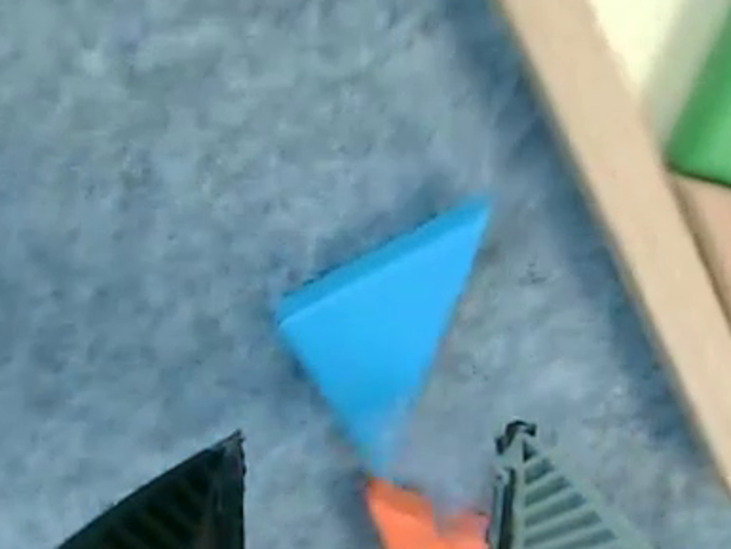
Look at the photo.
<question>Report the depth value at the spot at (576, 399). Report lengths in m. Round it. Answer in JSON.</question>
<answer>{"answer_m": 0.14}</answer>
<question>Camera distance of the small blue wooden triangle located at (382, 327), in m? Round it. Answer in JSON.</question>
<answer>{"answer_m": 0.12}</answer>
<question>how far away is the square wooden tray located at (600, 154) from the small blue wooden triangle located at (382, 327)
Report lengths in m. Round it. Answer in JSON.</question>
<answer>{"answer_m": 0.04}</answer>
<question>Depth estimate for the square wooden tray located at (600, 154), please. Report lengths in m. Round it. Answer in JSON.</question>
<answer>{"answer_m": 0.12}</answer>
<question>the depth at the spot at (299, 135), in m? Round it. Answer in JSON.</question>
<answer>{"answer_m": 0.12}</answer>
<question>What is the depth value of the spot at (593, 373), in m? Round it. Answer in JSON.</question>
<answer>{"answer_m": 0.14}</answer>
